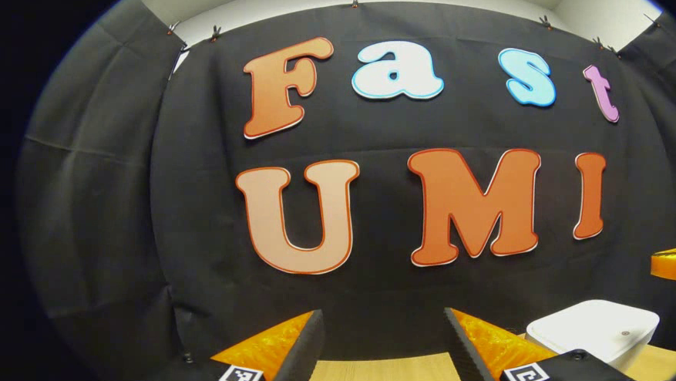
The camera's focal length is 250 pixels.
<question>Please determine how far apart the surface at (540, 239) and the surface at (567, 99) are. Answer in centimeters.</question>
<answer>Roughly 44.9 centimeters in a straight line.</answer>
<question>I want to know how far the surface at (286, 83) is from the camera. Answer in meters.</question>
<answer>Somewhere near 0.567 meters.</answer>
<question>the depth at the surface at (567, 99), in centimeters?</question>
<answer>Looks like 40.3 centimeters.</answer>
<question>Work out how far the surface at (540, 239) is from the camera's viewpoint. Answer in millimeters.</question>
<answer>Around 438 millimeters.</answer>
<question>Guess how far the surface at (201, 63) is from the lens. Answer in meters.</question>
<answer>0.604 meters or so.</answer>
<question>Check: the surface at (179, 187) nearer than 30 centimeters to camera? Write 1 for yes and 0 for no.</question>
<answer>0</answer>
